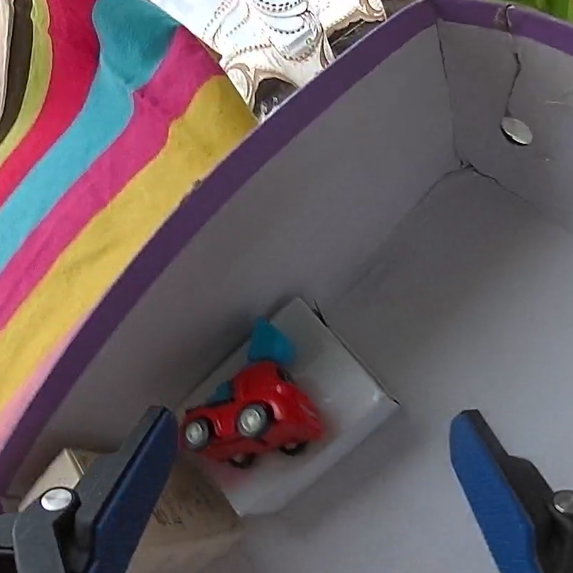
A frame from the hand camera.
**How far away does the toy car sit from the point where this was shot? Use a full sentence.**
The toy car is at a depth of 15.3 centimetres.

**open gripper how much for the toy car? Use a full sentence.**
The toy car measures 3.3 centimetres across.

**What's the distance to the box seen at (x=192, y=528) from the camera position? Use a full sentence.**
The z-distance from the camera to the box seen at (x=192, y=528) is 17.3 centimetres.

